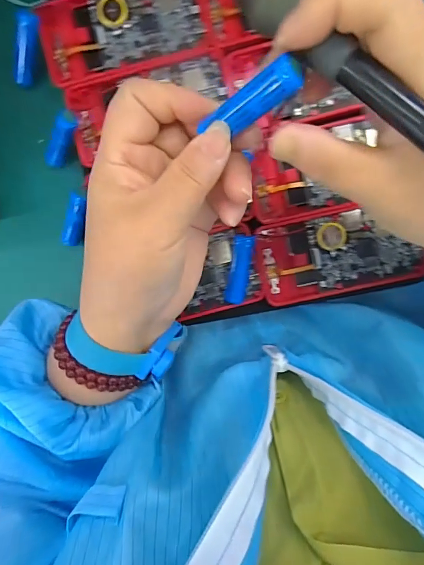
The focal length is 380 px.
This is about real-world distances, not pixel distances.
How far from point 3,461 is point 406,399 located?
21.7 cm

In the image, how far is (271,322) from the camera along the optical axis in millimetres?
316

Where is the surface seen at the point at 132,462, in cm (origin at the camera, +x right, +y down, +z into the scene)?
(-4.0, 9.3, 19.5)

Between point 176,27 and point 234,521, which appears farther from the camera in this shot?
point 176,27

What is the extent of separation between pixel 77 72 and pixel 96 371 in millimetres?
234

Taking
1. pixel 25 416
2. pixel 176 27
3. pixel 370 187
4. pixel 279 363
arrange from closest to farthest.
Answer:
1. pixel 370 187
2. pixel 25 416
3. pixel 279 363
4. pixel 176 27

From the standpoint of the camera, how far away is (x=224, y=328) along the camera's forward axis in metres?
0.325

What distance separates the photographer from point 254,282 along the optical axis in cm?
29.5

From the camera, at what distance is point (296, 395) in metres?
0.233

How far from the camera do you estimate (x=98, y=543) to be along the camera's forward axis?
0.567 ft

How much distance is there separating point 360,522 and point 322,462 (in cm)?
3.0

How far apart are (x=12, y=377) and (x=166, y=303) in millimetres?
93

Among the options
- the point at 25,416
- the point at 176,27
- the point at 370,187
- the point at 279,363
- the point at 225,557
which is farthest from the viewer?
the point at 176,27

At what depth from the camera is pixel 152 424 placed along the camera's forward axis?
216 millimetres

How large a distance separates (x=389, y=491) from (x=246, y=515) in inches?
2.48

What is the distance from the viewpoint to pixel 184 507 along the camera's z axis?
0.176 metres

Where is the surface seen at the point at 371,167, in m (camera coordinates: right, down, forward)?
(0.067, -0.048, 0.156)

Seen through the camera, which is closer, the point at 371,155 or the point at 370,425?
the point at 371,155

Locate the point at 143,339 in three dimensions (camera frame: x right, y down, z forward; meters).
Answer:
(-0.036, 0.030, 0.203)

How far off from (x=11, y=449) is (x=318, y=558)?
16.2 centimetres

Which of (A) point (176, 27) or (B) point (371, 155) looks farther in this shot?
(A) point (176, 27)

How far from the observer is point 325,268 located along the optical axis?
0.286 m

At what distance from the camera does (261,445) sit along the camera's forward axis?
0.571ft
